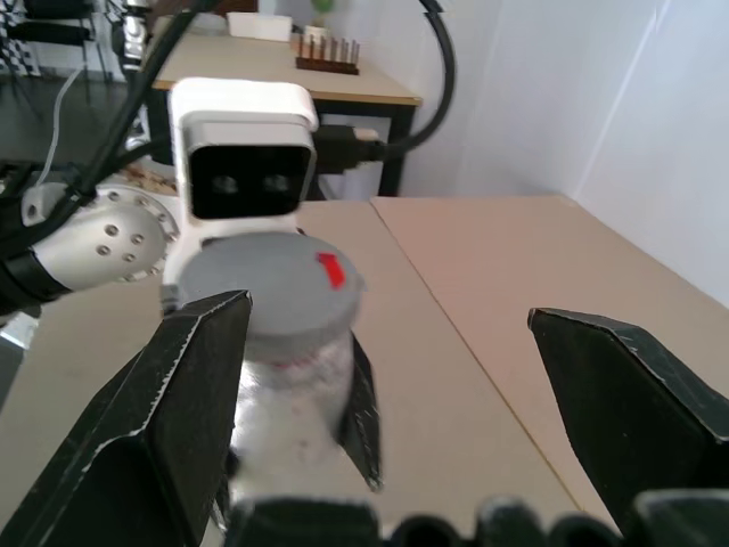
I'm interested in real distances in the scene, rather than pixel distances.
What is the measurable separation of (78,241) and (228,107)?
0.446 ft

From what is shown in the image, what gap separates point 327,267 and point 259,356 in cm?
3.8

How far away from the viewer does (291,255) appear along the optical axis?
0.146 m

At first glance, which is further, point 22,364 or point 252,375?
point 22,364

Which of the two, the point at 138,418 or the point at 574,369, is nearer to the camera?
the point at 138,418

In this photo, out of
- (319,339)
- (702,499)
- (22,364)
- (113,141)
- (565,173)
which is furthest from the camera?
(565,173)

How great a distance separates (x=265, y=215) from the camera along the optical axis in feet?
0.551

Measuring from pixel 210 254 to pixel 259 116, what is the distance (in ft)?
0.156

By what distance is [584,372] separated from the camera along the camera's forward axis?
81 millimetres

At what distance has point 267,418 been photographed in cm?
12.5

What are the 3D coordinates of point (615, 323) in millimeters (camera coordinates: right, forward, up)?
(45, 78, -8)

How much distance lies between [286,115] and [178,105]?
34mm

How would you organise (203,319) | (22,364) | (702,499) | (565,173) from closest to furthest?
1. (702,499)
2. (203,319)
3. (22,364)
4. (565,173)

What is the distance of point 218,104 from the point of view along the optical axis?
14.1cm

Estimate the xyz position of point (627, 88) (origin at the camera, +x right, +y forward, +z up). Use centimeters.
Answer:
(43.0, 71.8, 30.0)

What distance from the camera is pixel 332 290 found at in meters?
0.126

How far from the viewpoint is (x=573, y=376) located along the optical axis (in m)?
0.085

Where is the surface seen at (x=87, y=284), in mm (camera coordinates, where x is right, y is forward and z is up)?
(-147, 243, -5)

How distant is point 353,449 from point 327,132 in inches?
4.55

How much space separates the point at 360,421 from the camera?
0.141 m

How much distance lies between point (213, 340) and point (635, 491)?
72 millimetres

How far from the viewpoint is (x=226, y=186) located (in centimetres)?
15.0
